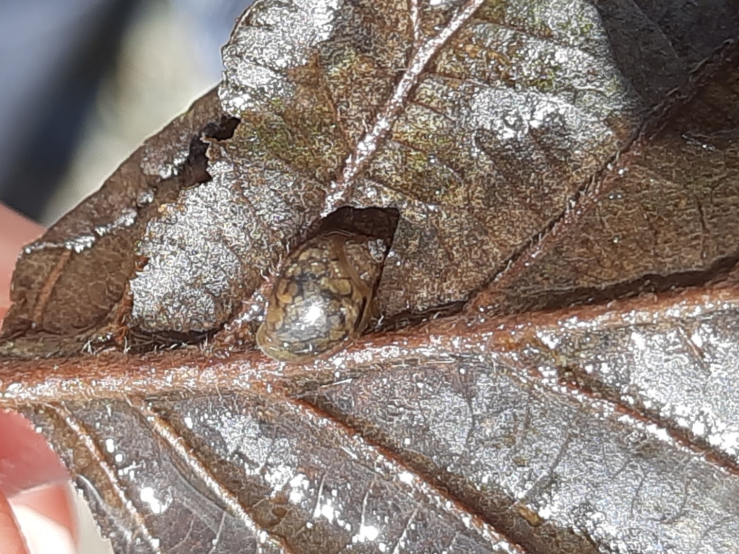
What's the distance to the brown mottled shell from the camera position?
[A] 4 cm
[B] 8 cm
B
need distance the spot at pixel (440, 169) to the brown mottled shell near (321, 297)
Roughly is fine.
1 cm
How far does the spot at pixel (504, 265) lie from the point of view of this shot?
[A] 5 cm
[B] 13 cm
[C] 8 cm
C
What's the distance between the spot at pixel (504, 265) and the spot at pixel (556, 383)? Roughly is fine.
1 cm
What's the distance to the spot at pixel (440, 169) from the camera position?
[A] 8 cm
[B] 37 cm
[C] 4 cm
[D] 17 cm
A
